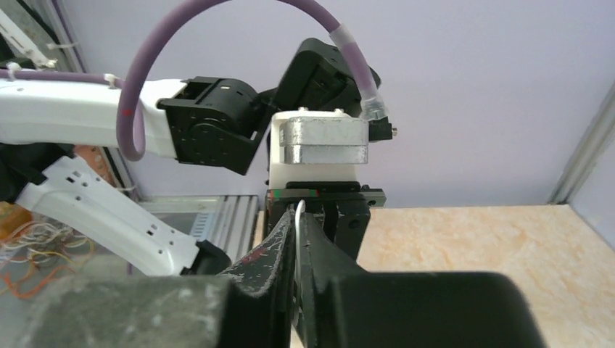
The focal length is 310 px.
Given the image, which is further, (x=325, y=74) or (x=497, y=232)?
(x=497, y=232)

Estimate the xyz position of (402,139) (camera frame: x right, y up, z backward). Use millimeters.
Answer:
(202, 78, -664)

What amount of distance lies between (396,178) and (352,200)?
547 millimetres

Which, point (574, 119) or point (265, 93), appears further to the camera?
point (574, 119)

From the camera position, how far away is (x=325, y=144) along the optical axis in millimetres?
153

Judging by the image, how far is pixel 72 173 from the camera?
0.35m

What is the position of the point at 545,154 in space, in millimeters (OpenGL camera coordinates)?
(526, 49, -685)

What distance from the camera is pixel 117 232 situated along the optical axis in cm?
36.7

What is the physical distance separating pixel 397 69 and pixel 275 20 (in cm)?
23.7

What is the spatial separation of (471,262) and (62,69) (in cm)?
82.3

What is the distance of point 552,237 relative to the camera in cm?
63.0

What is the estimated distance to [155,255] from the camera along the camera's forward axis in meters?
0.39

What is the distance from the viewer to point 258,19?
52.9 cm

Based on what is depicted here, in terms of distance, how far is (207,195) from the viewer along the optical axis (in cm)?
75.7

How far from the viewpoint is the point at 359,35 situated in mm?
547

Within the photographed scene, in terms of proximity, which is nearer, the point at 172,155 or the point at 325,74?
the point at 325,74

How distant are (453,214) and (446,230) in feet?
0.20
